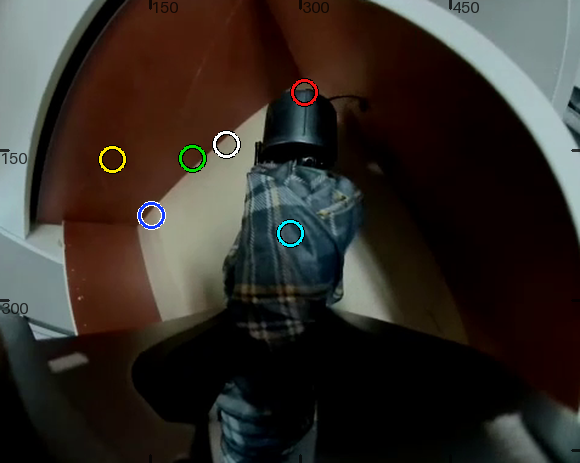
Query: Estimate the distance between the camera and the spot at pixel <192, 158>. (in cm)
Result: 16.1
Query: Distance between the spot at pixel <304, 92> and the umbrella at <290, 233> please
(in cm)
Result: 8.1
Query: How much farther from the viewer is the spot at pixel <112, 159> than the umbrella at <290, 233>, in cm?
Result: 3.0
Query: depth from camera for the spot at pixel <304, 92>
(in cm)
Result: 8.9
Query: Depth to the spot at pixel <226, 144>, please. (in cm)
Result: 15.8
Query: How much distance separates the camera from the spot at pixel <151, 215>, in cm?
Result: 19.4
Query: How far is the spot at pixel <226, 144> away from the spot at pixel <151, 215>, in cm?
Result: 13.4
